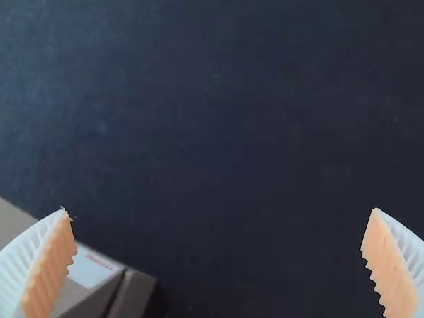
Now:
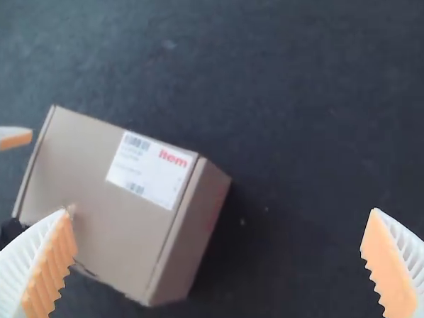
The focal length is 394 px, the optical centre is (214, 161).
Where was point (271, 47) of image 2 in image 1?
[205, 142]
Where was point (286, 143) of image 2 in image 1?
[212, 245]
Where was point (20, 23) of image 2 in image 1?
out of view
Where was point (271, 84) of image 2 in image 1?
[201, 183]
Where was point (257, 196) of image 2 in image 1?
[182, 295]
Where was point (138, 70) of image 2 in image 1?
[70, 152]
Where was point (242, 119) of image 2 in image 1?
[169, 217]
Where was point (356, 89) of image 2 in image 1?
[290, 192]
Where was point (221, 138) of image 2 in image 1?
[148, 235]
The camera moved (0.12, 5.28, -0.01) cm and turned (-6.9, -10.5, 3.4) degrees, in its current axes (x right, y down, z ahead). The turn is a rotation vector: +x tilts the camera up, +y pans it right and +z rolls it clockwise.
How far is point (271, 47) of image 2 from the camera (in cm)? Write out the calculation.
Same point in image 1: (205, 142)
Lens distortion: too large to triangulate
Estimated depth ≈ 41.2 cm
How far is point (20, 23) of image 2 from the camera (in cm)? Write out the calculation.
Same point in image 1: out of view, so can't triangulate
Estimated depth ≈ 55.7 cm
